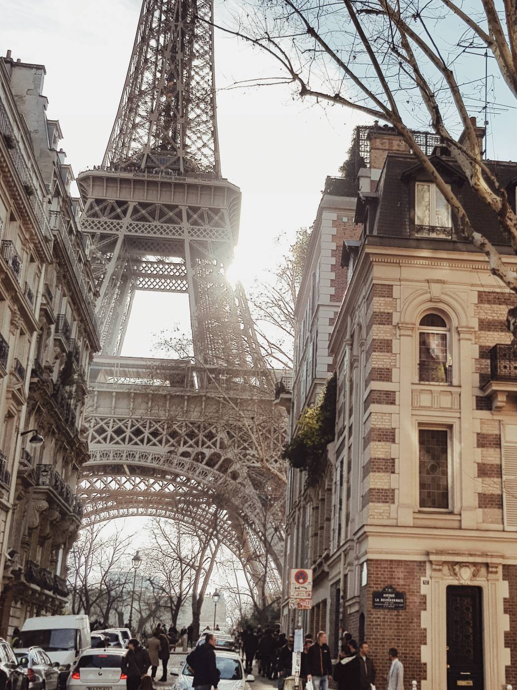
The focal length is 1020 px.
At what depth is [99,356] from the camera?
227 ft

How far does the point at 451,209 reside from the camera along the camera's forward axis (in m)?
20.6

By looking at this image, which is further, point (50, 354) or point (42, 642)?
point (50, 354)

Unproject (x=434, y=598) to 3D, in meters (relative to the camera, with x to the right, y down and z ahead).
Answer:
(3.97, 5.72, 22.92)

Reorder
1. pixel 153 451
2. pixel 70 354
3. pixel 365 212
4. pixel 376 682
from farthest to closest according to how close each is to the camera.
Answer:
pixel 153 451 > pixel 70 354 > pixel 365 212 > pixel 376 682

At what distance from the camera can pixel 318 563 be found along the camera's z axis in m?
34.6

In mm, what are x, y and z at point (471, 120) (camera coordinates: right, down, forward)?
(3679, -3875, 17344)

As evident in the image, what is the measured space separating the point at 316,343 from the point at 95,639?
14.7 meters

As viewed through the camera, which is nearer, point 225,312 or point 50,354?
point 50,354

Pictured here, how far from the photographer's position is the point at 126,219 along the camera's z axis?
67.6 m

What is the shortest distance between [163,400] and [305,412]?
29.1 m

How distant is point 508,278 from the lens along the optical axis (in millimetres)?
16985

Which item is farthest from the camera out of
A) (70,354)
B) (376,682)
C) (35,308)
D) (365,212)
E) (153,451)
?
(153,451)

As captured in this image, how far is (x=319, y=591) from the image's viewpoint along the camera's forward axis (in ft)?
116

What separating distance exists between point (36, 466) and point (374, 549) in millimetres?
24243

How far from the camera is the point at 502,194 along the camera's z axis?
17.8 m

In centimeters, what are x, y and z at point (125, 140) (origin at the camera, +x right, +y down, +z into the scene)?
(-906, -1401, 7077)

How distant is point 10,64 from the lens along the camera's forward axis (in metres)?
41.9

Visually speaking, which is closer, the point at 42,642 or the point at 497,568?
the point at 497,568

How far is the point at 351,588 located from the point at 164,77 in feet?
181

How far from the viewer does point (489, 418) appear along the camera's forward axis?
24249 mm

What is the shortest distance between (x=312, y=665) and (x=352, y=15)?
13.4m

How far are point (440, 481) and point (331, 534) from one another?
8.66 metres
